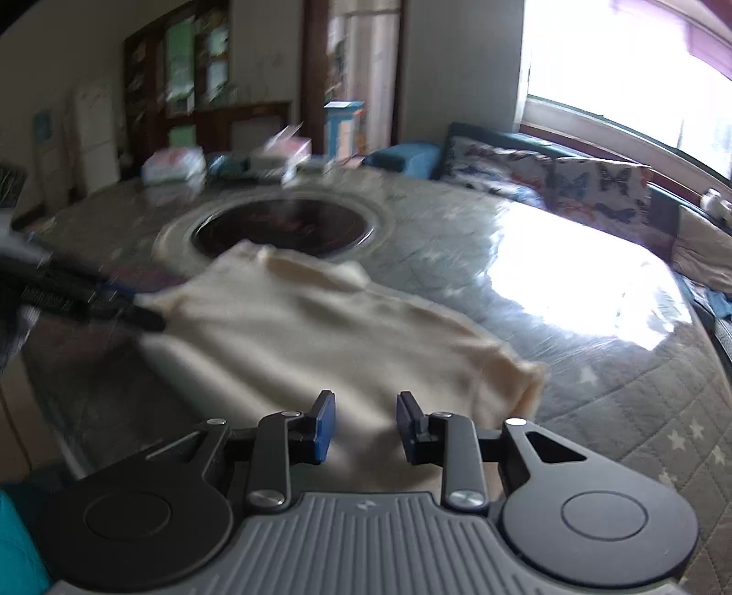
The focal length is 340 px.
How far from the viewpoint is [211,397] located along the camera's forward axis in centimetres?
17.4

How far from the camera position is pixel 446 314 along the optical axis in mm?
236

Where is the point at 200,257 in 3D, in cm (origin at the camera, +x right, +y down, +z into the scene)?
(-18.9, -6.8, 34.3)

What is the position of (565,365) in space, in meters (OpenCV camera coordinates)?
(0.153, 0.037, 0.229)

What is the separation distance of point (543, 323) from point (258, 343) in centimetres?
23.5

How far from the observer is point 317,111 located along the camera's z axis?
94.52 inches

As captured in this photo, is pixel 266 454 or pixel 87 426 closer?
pixel 266 454

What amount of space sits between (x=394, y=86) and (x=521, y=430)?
2.45m

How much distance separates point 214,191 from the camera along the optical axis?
53.4 cm

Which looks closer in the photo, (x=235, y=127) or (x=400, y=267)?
(x=400, y=267)

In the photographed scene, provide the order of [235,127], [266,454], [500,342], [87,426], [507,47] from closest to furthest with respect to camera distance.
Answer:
[266,454] < [87,426] < [500,342] < [507,47] < [235,127]

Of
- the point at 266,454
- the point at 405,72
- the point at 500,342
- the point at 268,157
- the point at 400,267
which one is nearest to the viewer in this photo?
the point at 266,454

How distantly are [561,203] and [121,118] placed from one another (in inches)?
216.42

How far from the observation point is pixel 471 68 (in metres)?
1.62

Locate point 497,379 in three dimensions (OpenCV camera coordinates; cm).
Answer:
(8.0, 3.8, 19.7)

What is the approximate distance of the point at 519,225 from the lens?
18.92 inches

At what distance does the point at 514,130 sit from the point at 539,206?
632 millimetres

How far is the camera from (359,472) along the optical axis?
0.459 ft

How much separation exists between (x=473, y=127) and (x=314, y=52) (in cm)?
143.6

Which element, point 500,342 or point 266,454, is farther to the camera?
point 500,342

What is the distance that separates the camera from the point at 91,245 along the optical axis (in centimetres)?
36.7

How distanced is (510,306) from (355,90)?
189.84 inches

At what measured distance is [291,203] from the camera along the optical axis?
48.6 cm
